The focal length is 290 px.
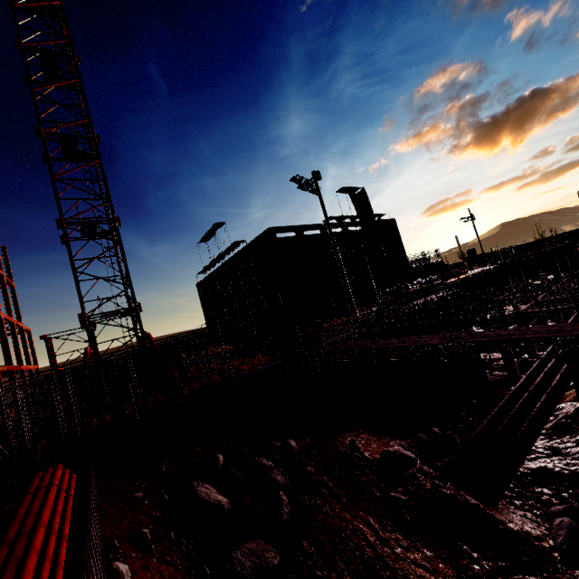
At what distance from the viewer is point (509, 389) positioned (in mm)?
20906

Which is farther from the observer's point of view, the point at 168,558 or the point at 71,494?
the point at 168,558

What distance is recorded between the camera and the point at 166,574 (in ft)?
22.0

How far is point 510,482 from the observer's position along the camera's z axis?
37.3 ft

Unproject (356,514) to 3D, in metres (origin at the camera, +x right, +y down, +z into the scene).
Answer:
(2.22, 7.42, 9.55)

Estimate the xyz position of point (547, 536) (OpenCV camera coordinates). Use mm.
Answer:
(8343, 7963, 9352)

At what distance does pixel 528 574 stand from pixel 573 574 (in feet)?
3.49

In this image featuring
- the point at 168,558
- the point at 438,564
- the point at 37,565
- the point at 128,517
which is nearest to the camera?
the point at 37,565

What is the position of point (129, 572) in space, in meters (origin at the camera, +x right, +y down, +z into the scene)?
(-3.39, 6.00, 6.15)

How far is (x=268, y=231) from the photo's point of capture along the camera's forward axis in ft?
106

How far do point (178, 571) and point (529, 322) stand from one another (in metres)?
40.0

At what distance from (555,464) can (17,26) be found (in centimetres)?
3440

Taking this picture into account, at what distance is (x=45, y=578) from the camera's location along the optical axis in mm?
2900

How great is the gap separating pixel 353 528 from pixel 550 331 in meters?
7.98

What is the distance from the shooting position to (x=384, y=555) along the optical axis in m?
8.19

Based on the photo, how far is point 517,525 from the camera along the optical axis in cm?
962

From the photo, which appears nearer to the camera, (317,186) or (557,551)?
(557,551)

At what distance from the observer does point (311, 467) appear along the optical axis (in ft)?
37.3

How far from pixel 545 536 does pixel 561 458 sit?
18.5 feet

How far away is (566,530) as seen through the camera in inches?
321

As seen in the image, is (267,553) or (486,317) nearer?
(267,553)

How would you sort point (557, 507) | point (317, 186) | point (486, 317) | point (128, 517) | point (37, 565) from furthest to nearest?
point (486, 317)
point (317, 186)
point (557, 507)
point (128, 517)
point (37, 565)

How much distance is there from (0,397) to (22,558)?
402 inches
